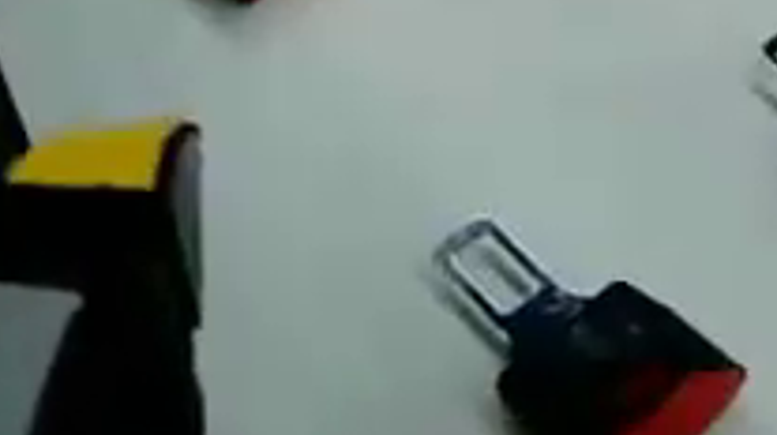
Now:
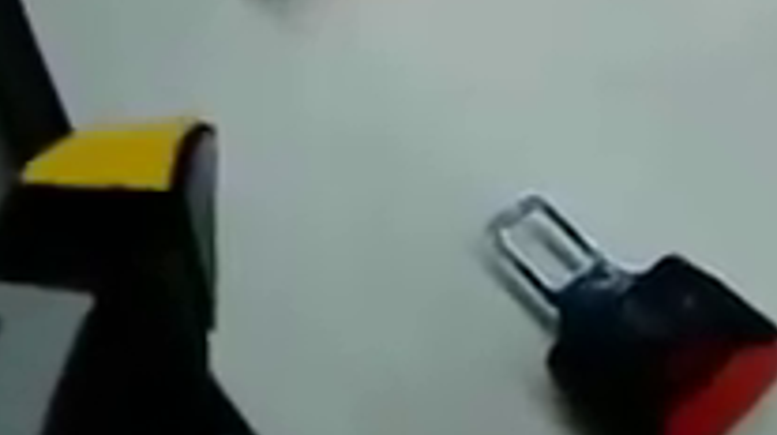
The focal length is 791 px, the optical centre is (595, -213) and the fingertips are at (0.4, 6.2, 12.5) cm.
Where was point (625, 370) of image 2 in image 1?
[576, 394]
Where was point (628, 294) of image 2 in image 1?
[578, 318]
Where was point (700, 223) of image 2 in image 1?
[649, 247]
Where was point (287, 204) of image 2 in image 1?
[245, 225]
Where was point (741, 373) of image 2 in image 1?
[690, 399]
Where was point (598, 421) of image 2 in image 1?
out of view
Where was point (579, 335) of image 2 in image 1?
[530, 359]
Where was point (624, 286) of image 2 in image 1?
[574, 311]
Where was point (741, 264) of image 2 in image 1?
[687, 291]
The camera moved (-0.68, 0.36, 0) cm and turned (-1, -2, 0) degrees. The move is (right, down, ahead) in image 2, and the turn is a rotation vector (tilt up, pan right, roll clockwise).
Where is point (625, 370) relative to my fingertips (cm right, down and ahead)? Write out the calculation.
In image 1: (576, 394)
Lens distortion: too large to triangulate
Depth by eye ≈ 15.0 cm
Right of the camera ≈ 0.7 cm
Down from the camera ≈ 13.9 cm
Offset = (right, down, depth) - fingertips = (0.7, 13.9, 15.0) - (0.4, 6.2, 12.5) = (0.3, 7.7, 2.5) cm
Between the fingers? no
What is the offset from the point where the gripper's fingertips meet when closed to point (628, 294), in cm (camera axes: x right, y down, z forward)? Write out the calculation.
In image 1: (578, 318)
Lens distortion: too large to triangulate
Depth by eye ≈ 17.0 cm
Right of the camera ≈ 0.8 cm
Down from the camera ≈ 12.8 cm
Offset = (right, down, depth) - fingertips = (0.8, 12.8, 17.0) - (0.4, 6.2, 12.5) = (0.4, 6.6, 4.5) cm
Between the fingers? no
